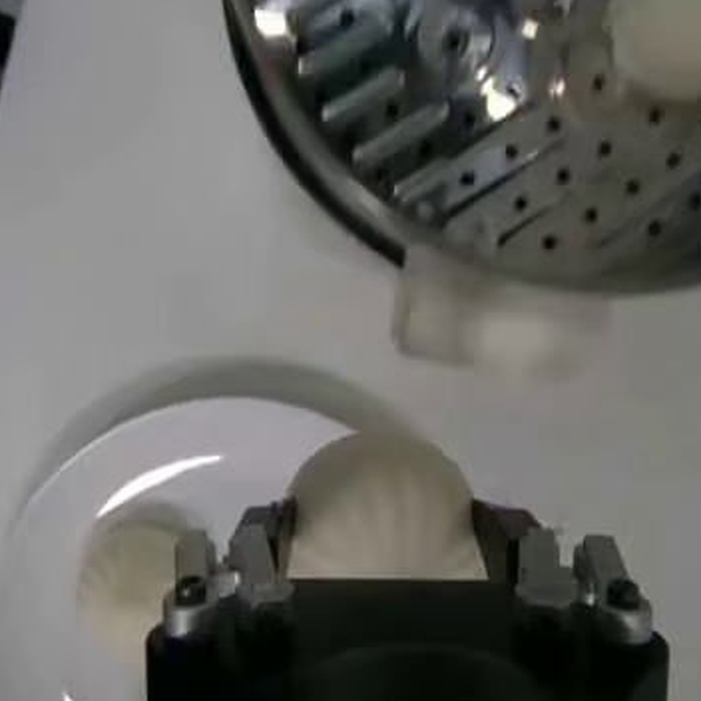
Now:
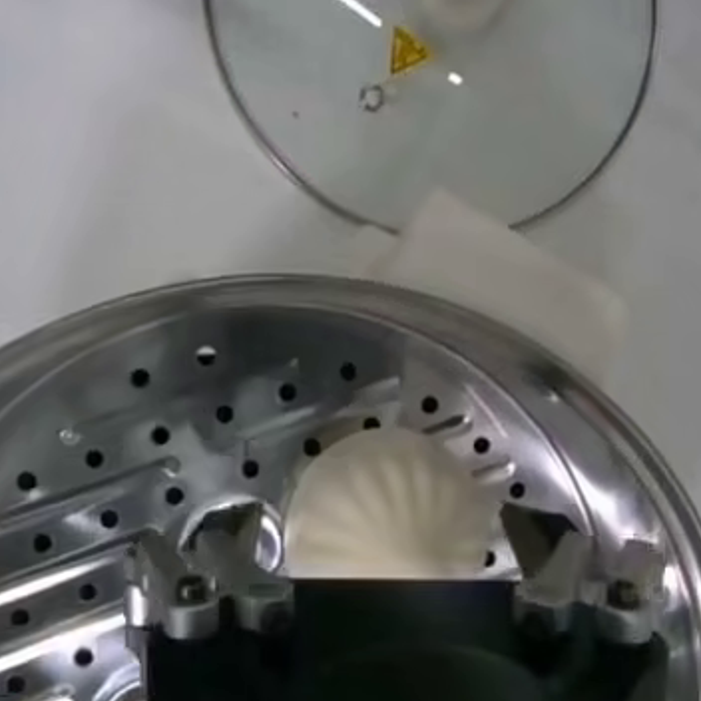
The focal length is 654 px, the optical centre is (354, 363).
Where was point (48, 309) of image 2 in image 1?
out of view
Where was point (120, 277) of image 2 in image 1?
out of view
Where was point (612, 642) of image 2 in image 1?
on the gripper
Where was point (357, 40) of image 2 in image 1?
out of view
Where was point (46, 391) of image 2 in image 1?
out of view
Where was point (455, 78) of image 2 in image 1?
out of view
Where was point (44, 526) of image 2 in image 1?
out of view
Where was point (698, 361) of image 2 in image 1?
out of view
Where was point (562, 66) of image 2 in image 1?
out of view
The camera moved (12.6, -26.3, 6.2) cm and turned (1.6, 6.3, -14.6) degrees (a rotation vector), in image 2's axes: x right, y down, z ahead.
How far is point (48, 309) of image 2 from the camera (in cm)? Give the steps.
In image 1: out of view, so can't triangulate
Estimated depth ≈ 37.0 cm
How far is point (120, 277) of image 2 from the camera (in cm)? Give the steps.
In image 1: out of view, so can't triangulate
Estimated depth ≈ 37.6 cm
